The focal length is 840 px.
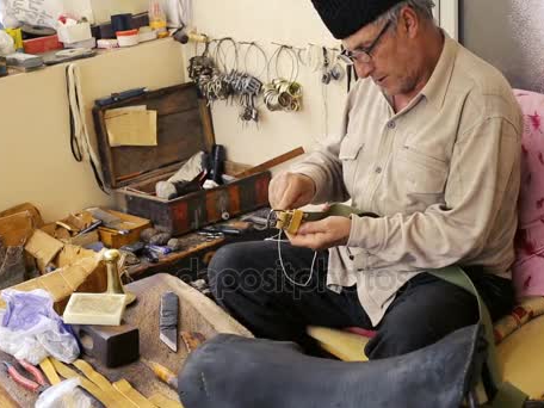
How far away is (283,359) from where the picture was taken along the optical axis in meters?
1.26

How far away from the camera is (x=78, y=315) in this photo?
6.55ft

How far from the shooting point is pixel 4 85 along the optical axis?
10.6ft

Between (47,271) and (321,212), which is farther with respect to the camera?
(47,271)

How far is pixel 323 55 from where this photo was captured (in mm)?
3061

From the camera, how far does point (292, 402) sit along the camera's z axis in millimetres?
1195

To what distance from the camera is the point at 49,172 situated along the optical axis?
3.43m

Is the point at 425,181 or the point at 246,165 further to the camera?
the point at 246,165

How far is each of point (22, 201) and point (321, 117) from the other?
4.05 feet

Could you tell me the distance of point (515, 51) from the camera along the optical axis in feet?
8.01

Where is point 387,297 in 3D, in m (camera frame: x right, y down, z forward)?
(0.27, 0.22, 2.00)

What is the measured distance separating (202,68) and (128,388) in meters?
2.02

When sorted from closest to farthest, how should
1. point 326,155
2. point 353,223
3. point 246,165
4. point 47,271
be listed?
point 353,223 → point 326,155 → point 47,271 → point 246,165

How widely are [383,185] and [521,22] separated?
74cm

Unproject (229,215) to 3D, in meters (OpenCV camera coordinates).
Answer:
(-0.17, 0.05, 3.41)

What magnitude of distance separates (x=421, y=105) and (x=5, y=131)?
6.16 ft

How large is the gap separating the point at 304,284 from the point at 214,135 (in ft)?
5.57

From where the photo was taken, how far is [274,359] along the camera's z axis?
1.26m

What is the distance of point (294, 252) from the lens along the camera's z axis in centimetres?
225

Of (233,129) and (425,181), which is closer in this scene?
(425,181)

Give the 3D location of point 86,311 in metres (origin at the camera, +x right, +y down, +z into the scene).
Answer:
(-0.44, 0.26, 2.01)

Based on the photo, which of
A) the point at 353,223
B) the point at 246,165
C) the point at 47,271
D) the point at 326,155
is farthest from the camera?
the point at 246,165

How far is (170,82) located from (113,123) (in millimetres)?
354
